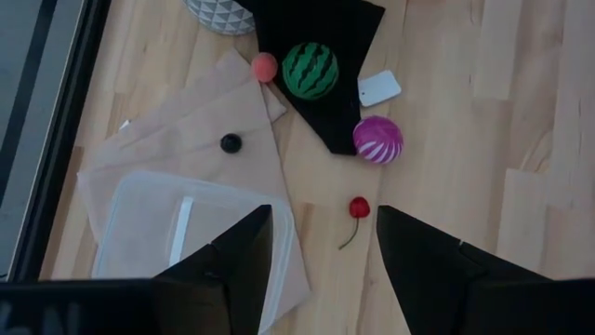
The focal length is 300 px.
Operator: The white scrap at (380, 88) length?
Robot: Roughly 47 millimeters.
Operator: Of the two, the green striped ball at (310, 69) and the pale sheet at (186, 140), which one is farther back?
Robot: The pale sheet is more distant.
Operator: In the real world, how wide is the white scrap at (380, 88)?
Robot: Something like 34 millimeters.
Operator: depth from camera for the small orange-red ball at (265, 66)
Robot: It's roughly 345 millimeters from the lens.
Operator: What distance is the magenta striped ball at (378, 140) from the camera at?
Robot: Around 309 millimeters.
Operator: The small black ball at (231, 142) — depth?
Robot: 348 millimeters or so.
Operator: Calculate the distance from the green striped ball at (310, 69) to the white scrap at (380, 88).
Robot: About 98 millimeters apart.
